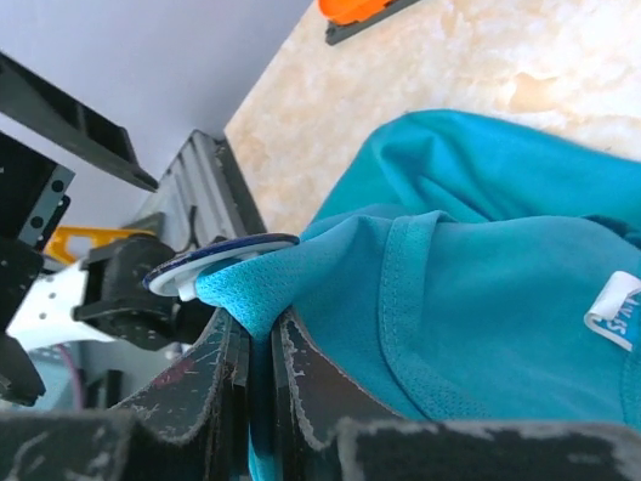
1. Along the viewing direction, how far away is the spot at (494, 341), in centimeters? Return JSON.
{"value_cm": 18}
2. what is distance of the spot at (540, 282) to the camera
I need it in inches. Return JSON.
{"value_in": 8}
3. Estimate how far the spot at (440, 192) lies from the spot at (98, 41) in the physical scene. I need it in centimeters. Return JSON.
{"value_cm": 46}
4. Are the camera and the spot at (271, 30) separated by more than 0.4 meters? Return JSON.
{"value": true}
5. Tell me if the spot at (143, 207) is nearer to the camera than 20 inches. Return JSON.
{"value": false}
